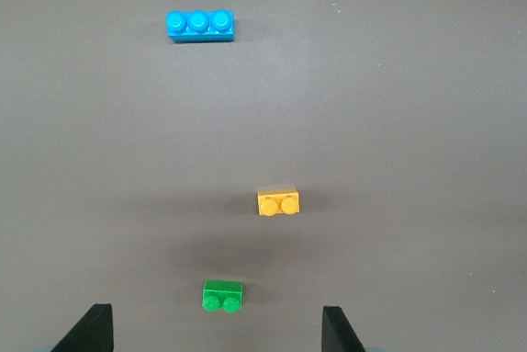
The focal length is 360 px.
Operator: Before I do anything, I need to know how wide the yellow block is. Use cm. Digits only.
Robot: 3.5
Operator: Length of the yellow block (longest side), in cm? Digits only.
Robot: 6.0
